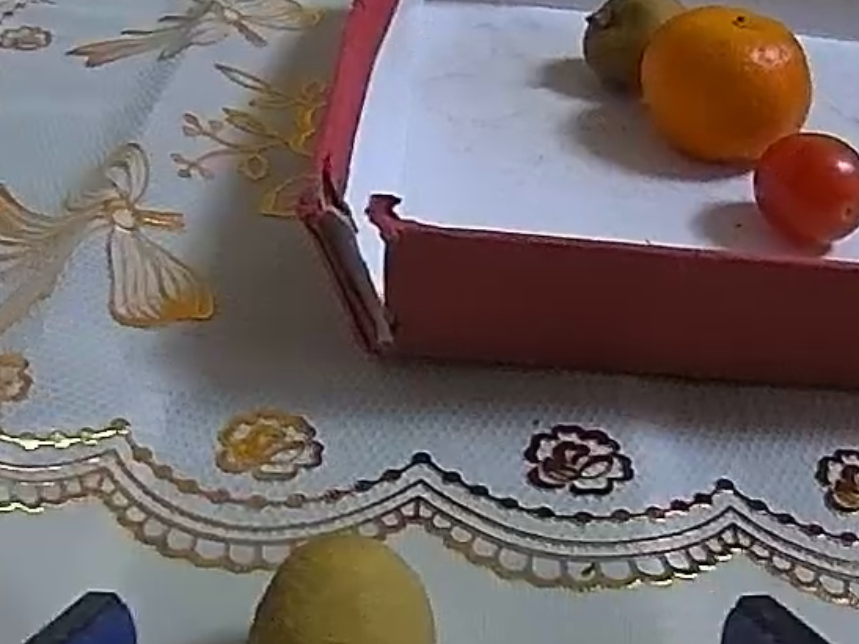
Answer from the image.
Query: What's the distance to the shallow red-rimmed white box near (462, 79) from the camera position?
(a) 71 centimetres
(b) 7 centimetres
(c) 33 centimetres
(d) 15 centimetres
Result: c
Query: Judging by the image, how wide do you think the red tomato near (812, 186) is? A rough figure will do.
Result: 3 centimetres.
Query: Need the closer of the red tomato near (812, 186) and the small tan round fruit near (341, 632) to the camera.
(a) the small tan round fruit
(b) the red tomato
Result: a
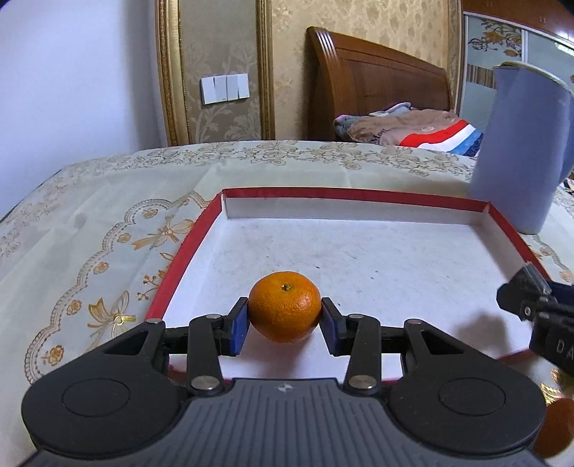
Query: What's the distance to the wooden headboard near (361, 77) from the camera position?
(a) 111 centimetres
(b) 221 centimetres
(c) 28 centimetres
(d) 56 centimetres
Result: a
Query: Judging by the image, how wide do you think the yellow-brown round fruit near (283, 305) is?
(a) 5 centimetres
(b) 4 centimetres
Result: b
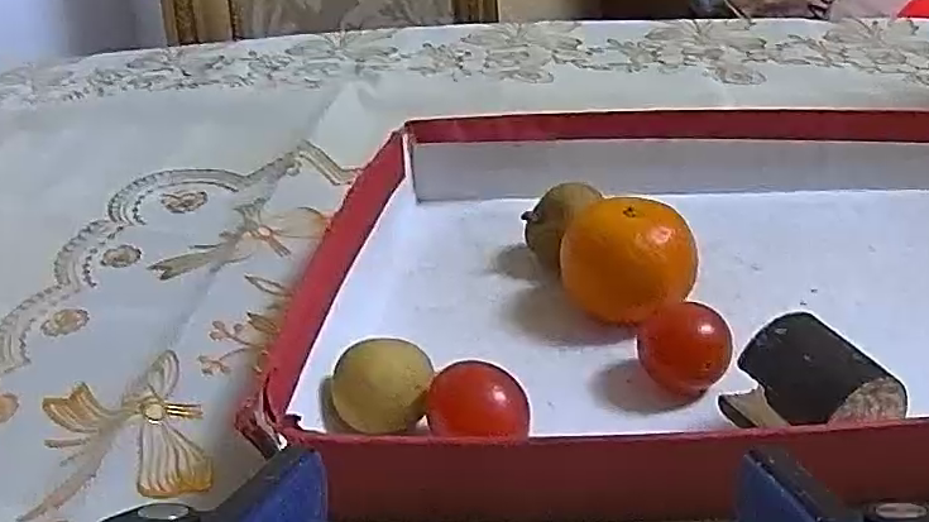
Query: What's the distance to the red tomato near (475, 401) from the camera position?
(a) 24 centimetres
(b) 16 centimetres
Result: a
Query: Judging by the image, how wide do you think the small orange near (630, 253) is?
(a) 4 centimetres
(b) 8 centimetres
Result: a
